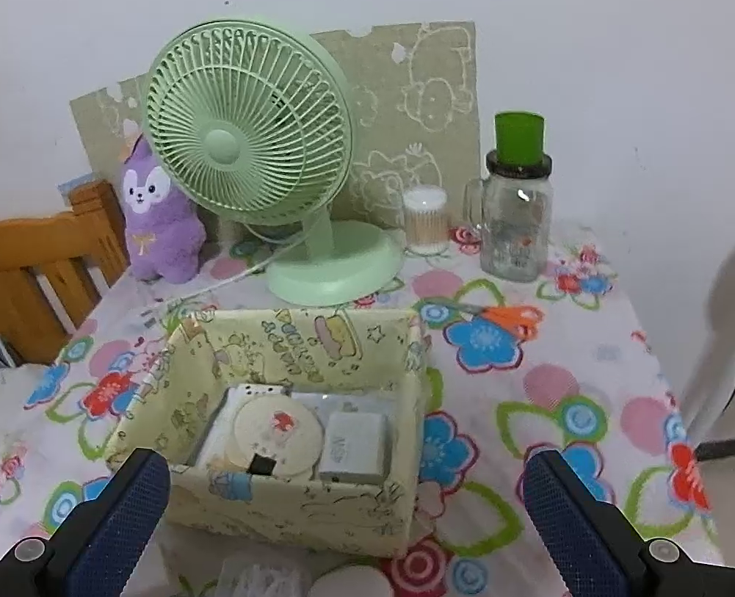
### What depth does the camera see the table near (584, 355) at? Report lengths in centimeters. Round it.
The depth is 41 centimeters.

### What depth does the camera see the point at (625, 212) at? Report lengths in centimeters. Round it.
The depth is 60 centimeters.

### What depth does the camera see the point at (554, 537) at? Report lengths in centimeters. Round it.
The depth is 9 centimeters.

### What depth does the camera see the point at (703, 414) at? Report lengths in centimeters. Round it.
The depth is 64 centimeters.

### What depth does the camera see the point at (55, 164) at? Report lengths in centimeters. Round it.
The depth is 63 centimeters.

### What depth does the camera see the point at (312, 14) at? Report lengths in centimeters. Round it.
The depth is 49 centimeters.

